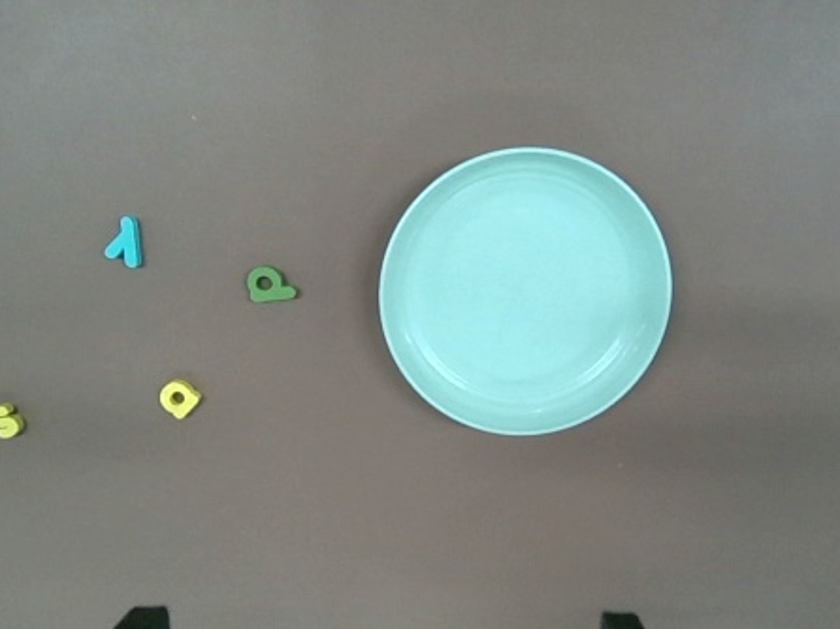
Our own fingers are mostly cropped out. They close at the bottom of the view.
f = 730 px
<question>how much do we translate the arm in the plane perpendicular to the gripper's axis to target the green plate at x=524, y=290</question>
<answer>7.4cm right; 6.9cm up</answer>
<question>how far away is the green plate at x=524, y=290 from the camera in this shot</question>
<answer>approximately 51.5cm</answer>
